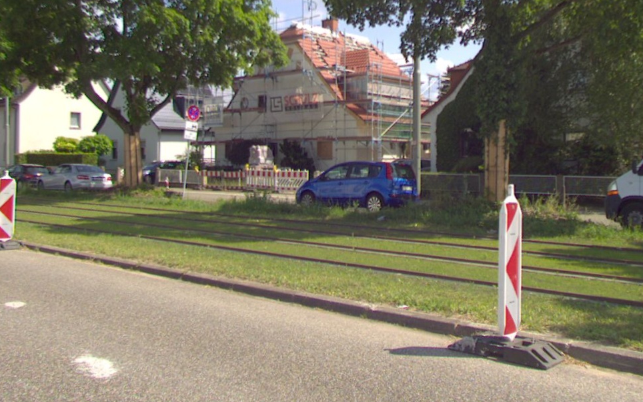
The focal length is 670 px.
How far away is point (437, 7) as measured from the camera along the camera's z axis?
721 inches

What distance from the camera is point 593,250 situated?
1148 centimetres

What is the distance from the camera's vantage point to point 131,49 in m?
23.7

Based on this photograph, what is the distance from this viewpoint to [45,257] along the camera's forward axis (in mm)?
10673

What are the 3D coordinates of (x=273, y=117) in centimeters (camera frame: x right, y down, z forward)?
(-290, -493, 4017)

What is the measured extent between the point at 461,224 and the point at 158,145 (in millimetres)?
38696

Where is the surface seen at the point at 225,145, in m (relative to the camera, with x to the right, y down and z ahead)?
(-6.24, -3.56, 43.26)

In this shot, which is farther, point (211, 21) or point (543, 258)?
point (211, 21)

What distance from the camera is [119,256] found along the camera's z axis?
33.5 ft

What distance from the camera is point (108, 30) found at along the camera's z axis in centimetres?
2900

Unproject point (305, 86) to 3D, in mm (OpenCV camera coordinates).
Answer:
(-923, -6670, 39452)

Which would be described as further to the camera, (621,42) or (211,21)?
(211,21)

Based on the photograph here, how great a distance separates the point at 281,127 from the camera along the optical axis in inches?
1618

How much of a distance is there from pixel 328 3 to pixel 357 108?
20.0 meters

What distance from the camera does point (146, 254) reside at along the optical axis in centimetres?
1073

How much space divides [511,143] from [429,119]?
1769 cm

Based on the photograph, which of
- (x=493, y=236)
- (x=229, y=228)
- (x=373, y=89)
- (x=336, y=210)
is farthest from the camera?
(x=373, y=89)

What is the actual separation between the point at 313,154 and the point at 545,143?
53.9 feet

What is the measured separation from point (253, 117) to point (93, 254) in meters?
32.9

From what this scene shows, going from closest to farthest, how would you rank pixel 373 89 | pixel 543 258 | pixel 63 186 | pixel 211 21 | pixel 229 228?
pixel 543 258 → pixel 229 228 → pixel 211 21 → pixel 63 186 → pixel 373 89

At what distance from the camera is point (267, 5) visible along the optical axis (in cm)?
2799

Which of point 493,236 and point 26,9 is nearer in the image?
point 493,236

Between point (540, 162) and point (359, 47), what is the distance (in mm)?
23254
